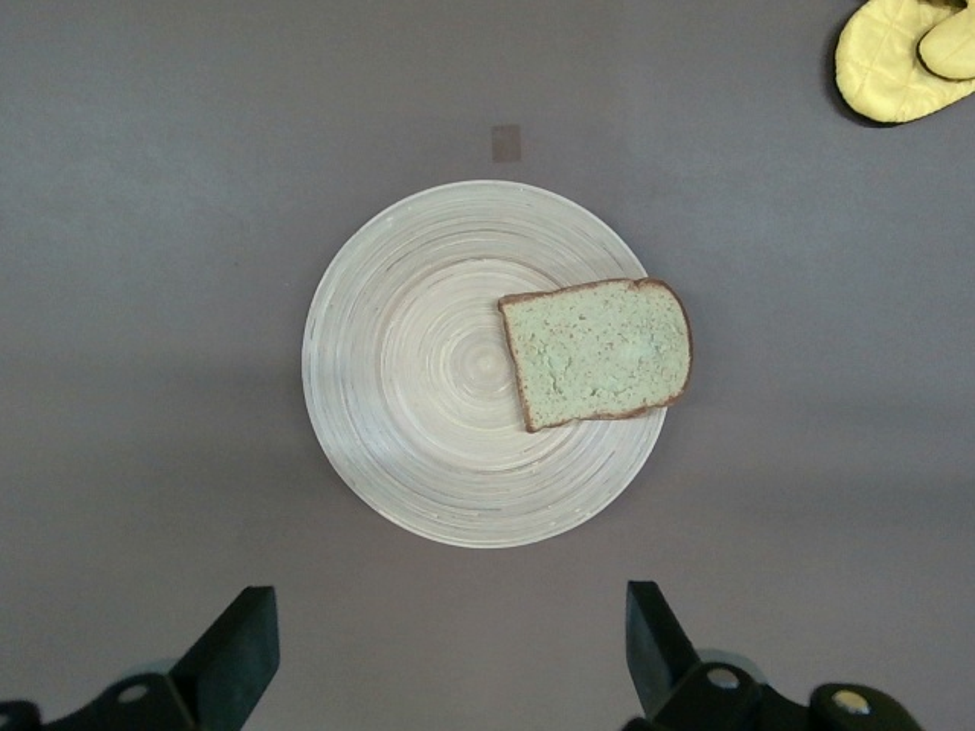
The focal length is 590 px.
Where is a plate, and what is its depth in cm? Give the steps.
Pixel: (407, 372)
Endpoints: (453, 185), (505, 545)
Span in pixels = sqrt((505 - 453)^2 + (545 - 185)^2) = 364 px
Actual span: about 30.5 cm
Depth = focal length * actual span / span in pixels = 590 * 30.5 / 364 = 49.4 cm
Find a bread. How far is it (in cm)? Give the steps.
Pixel: (600, 349)
Endpoints: (513, 364), (691, 337)
Span in pixels = sqrt((691 - 513)^2 + (364 - 337)^2) = 180 px
Actual span: about 14.0 cm
Depth = focal length * actual span / span in pixels = 590 * 14.0 / 180 = 45.9 cm
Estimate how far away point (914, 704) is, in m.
0.560
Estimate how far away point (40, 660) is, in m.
0.567
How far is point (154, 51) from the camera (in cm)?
47.7
